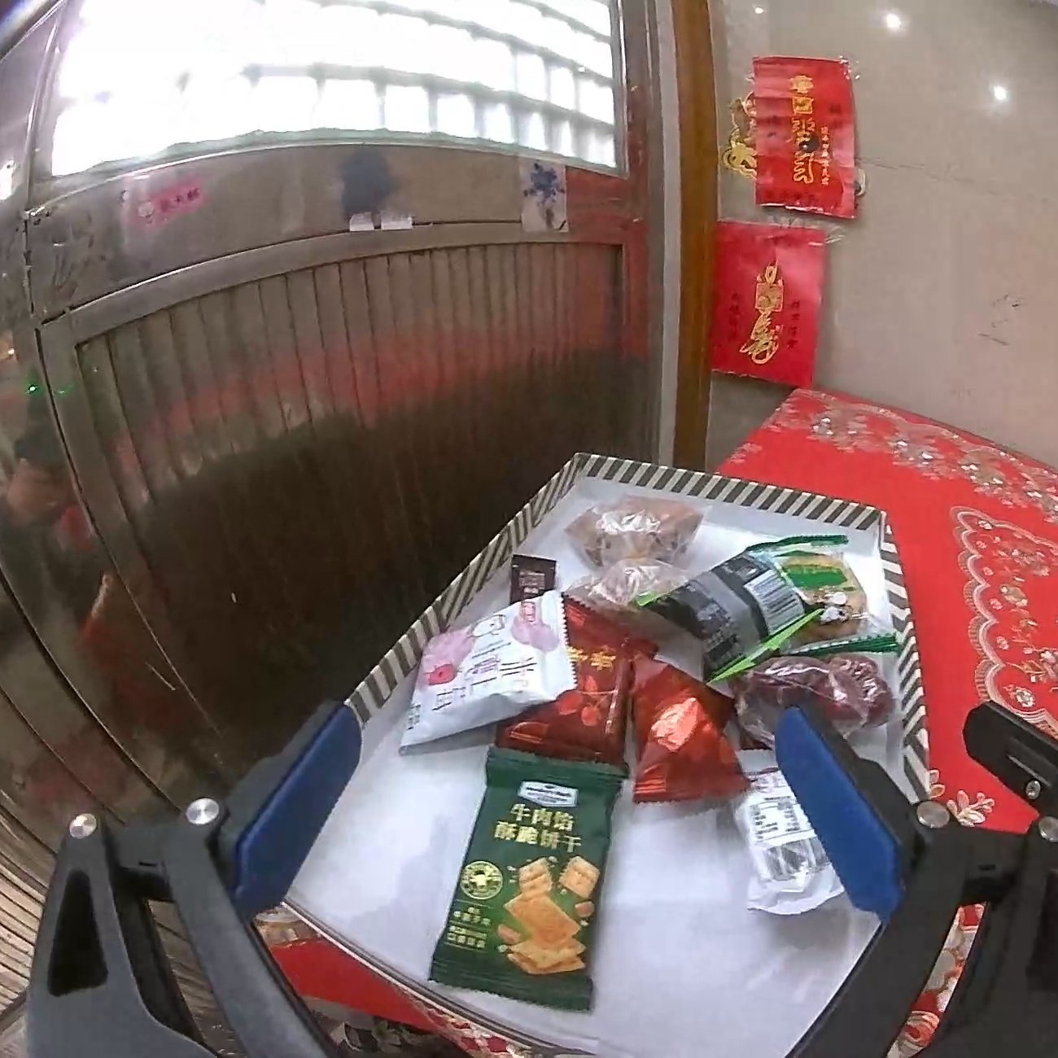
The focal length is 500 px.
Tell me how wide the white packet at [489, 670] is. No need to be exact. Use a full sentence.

The white packet at [489, 670] is approximately 7 centimetres in width.

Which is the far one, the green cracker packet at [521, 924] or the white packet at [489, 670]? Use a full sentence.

Out of the green cracker packet at [521, 924] and the white packet at [489, 670], the one further from the camera is the white packet.

